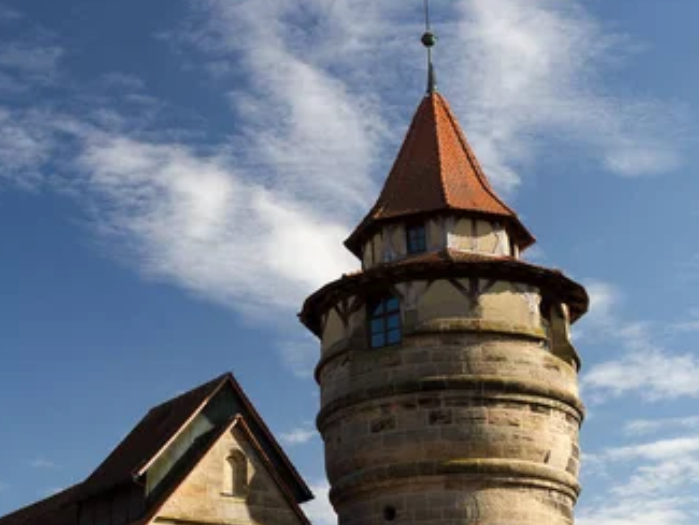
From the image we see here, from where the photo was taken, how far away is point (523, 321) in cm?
2339

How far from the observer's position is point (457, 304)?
76.1 feet

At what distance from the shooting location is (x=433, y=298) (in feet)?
76.4

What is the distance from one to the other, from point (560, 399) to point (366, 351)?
3.51 m

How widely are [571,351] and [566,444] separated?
6.07 ft

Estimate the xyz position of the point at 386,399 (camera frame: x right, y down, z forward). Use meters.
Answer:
(0.64, 2.38, 22.95)

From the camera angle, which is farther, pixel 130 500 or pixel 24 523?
pixel 24 523

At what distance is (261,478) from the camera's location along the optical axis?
70.8 ft

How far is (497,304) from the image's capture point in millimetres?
23312

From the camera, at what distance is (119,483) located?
2153 cm

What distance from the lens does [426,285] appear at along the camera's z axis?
23391 millimetres

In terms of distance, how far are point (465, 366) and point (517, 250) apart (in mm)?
3574

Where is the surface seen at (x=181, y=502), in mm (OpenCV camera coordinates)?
(-2637, 3775, 20582)

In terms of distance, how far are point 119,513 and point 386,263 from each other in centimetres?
672

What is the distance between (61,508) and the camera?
25.0m

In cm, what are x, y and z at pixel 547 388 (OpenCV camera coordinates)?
(345, 220, 2317)

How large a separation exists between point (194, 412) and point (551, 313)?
7.00m

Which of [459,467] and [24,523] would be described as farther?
[24,523]

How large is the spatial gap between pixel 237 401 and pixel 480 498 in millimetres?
4387

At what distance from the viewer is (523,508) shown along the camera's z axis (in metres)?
22.3

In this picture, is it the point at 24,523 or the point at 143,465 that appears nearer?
the point at 143,465
